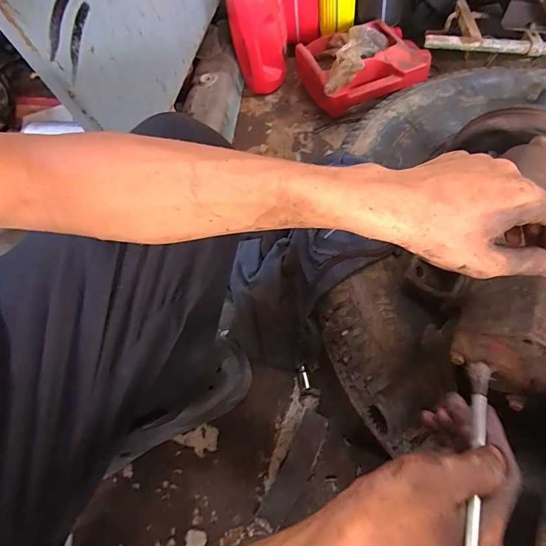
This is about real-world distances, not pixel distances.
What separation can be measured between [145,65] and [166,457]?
579 millimetres

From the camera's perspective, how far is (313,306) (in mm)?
496

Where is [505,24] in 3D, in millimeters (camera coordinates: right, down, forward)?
(513, -548, 675)

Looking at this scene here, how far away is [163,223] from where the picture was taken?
254 mm

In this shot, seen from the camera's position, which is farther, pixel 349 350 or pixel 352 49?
pixel 352 49

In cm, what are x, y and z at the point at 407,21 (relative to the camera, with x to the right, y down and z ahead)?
(35.6, -66.6, 84.4)

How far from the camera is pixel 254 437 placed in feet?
1.933

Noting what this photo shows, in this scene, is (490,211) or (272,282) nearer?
(490,211)

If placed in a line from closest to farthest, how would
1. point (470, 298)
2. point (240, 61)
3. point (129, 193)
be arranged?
point (129, 193) < point (470, 298) < point (240, 61)

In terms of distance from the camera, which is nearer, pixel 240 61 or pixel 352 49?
pixel 352 49

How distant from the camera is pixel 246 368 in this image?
22.62 inches

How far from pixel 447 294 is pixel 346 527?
0.280 m

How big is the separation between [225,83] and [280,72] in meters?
0.148

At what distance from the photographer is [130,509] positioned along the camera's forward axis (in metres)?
0.590

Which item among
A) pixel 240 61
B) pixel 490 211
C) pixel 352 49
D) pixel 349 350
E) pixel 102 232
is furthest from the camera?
pixel 240 61

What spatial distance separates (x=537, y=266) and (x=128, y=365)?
0.343m

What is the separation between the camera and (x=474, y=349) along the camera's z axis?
316mm

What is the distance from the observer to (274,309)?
59.2cm

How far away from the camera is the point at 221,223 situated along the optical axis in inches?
10.02

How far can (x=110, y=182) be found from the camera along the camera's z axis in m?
0.242

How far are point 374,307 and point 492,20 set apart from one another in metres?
0.804

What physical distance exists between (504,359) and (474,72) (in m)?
0.559

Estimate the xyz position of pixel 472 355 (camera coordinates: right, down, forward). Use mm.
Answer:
(177, 71, 315)
